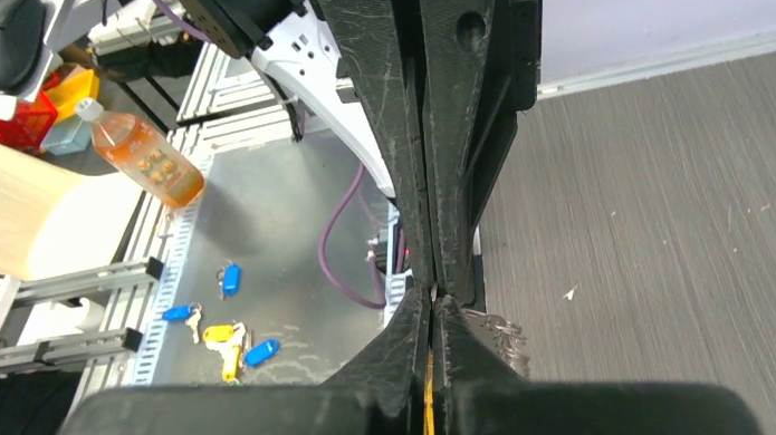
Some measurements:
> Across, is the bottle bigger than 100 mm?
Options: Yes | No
No
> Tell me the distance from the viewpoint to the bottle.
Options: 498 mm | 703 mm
703 mm
